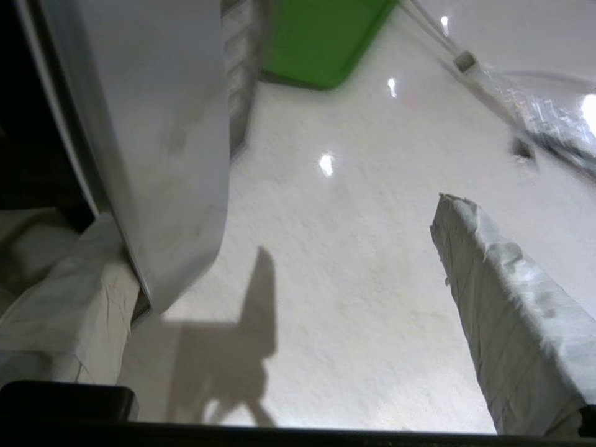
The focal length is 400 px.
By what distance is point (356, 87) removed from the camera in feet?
1.242

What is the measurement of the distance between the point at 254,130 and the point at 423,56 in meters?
0.208

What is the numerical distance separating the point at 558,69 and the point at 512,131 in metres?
0.119

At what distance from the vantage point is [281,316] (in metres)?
0.272

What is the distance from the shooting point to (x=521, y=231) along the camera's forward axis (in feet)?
1.179

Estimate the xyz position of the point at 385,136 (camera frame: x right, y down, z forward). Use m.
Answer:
(0.077, -0.078, 0.366)

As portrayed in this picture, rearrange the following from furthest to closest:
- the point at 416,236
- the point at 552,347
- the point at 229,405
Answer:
the point at 416,236, the point at 229,405, the point at 552,347

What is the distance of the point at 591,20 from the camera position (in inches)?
20.04

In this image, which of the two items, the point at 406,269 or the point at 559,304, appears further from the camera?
the point at 406,269

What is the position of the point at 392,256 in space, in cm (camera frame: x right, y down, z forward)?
(7.2, 2.5, 31.8)

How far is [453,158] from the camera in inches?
14.78

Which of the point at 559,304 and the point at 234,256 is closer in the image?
the point at 559,304

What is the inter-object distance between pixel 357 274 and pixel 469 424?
4.84 inches

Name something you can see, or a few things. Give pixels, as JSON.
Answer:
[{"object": "green tray", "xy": [323, 38]}]

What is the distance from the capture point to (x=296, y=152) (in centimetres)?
33.3

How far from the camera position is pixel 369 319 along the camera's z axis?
0.291 metres

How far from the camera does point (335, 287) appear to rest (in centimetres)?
29.5

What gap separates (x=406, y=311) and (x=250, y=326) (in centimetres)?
11.8
